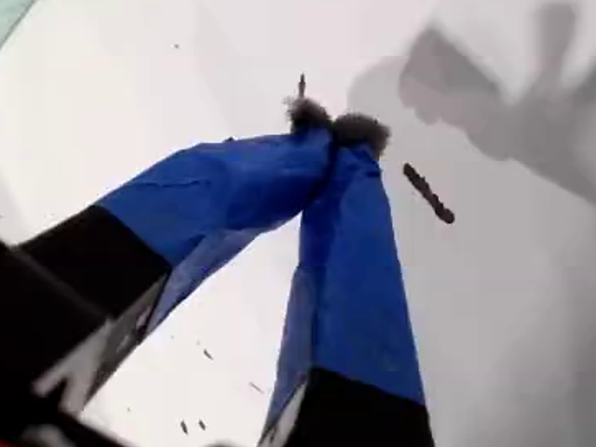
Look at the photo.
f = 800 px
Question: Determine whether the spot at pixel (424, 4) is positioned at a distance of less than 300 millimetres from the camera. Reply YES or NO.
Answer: YES.

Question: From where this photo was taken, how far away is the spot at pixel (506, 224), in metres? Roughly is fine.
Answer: 0.15 metres.

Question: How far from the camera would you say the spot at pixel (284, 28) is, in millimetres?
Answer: 178 millimetres.

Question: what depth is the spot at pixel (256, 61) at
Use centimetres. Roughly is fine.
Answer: 19 centimetres.

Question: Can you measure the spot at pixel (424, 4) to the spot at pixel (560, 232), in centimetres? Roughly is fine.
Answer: 5 centimetres.

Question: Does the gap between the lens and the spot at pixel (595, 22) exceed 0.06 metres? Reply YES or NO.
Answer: YES.

